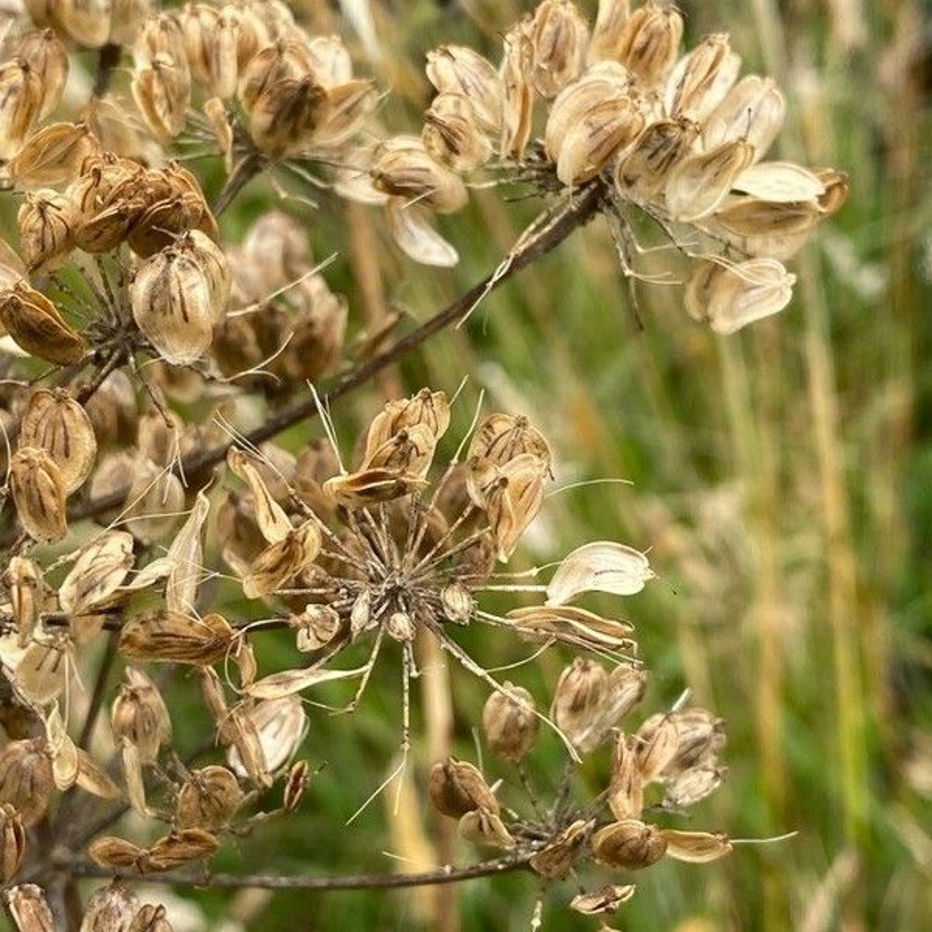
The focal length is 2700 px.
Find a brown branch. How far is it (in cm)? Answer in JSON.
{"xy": [382, 359], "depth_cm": 21.8}
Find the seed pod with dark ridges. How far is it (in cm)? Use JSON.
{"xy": [39, 494], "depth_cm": 18.6}
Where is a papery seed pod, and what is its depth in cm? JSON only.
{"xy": [174, 305], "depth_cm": 19.1}
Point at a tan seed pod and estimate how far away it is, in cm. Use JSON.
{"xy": [176, 639], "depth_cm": 18.8}
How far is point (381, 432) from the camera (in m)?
0.191
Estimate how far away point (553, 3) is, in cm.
21.1
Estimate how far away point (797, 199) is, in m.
0.211
